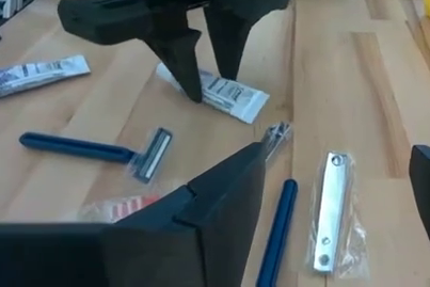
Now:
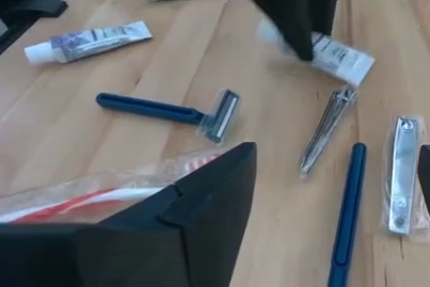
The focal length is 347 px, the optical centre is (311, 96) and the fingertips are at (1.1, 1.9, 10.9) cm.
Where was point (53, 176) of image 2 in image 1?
out of view
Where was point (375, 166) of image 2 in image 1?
[303, 203]
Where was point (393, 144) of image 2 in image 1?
[322, 180]
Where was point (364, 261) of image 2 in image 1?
out of view
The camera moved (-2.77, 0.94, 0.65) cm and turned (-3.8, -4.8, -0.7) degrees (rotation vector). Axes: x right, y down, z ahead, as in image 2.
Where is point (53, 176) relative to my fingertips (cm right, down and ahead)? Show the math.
Same point in image 1: out of view, so can't triangulate
Estimated depth ≈ 22.8 cm
Right of the camera ≈ -17.2 cm
Down from the camera ≈ 5.3 cm
Offset = (right, down, depth) − fingertips = (-17.2, 5.3, 22.8) − (1.1, 1.9, 10.9) = (-18.3, 3.4, 11.9) cm
Between the fingers? no
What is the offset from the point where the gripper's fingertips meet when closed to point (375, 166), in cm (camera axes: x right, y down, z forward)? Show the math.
Same point in image 1: (303, 203)
Lens distortion: small
With the camera's turn undone = (303, 203) rotated by (3.8, 4.8, 0.7) degrees = (331, 178)
Parallax in x = 331 − 375 = -44 px
Pixels from centre = 331 − 311 = 20 px
Depth = (focal length × move right − pixels from centre × move ahead) ÷ parallax = (347 × (-2.77) − 20 × 0.65) ÷ (-44) = (-961.19 − 13) ÷ (-44) = -974.19 ÷ (-44) = 22.1 cm
Right of the camera = (x − centre x) × depth ÷ focal length = (375 − 311) × 22.1 ÷ 347 = 4.1 cm
Down from the camera = (y − centre y) × depth ÷ focal length = (166 − 96) × 22.1 ÷ 347 = 4.5 cm
Offset = (right, down, depth) − fingertips = (4.1, 4.5, 22.1) − (1.1, 1.9, 10.9) = (3.0, 2.6, 11.2) cm
Between the fingers? no
